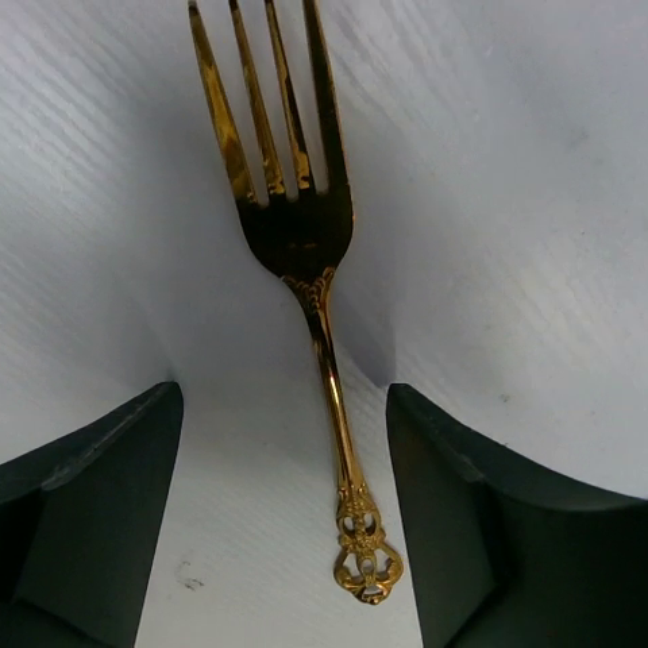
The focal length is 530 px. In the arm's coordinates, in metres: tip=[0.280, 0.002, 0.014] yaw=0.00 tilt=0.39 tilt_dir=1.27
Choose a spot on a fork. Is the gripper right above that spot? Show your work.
Fork: at (299, 236)
Spot straight below the gripper: (284, 389)
Offset right in the picture ≈ 0.004 m
Offset up in the picture ≈ 0.046 m
Picture right, in the arm's axes = (cos(yaw), sin(yaw)) = (cos(0.00), sin(0.00)) = (1.000, 0.000)
Picture up, in the arm's axes = (-sin(yaw), cos(yaw)) = (0.000, 1.000)
Move = offset right × picture right + offset up × picture up = 0.004 × (1.000, 0.000) + 0.046 × (0.000, 1.000) = (0.004, 0.046) m
Goal = tip + move = (0.280, 0.002) + (0.004, 0.046) = (0.284, 0.048) m
Distance to move = √(0.004² + 0.046²) = 0.046 m
Lined up (within 0.02 m)? 0.046 ≥ 0.02, so no
